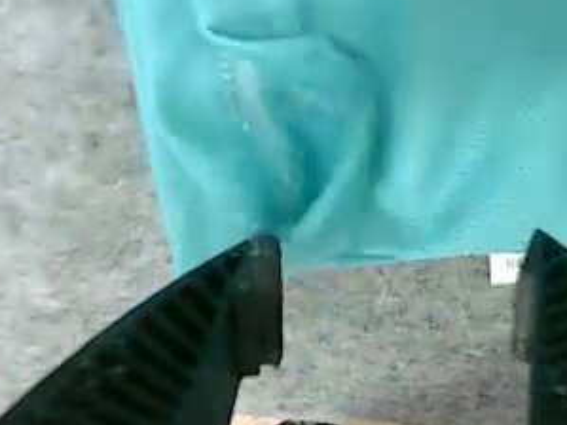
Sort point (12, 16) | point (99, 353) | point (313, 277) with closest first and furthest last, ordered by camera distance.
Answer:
point (99, 353) → point (12, 16) → point (313, 277)

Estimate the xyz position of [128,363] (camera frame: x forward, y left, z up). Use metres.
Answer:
(0.104, 0.018, -0.017)

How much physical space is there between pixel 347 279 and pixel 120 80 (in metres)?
0.065

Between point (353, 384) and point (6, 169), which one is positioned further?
point (353, 384)

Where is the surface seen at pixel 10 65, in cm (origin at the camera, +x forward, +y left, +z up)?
(14.4, 4.5, 2.4)

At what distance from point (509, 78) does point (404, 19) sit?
0.021m

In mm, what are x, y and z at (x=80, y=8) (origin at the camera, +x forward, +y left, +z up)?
(136, 32, 32)

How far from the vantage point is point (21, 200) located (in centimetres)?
16.5

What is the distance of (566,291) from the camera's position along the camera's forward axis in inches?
4.47

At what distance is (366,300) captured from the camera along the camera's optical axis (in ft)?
0.613

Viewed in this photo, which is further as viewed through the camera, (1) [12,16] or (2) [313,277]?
(2) [313,277]

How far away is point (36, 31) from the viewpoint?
0.139 meters

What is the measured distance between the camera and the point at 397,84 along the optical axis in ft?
0.457

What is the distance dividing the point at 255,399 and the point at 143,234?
60 mm

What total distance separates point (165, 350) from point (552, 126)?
0.252ft

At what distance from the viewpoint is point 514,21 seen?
13.3cm

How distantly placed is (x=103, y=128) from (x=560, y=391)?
9.1cm

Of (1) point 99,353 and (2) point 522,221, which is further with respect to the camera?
(2) point 522,221

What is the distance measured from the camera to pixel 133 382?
3.97 inches

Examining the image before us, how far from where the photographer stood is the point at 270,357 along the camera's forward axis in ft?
0.413

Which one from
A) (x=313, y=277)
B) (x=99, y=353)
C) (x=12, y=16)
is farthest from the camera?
(x=313, y=277)

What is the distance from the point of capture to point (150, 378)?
0.334 feet

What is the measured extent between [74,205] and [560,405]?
0.103 m
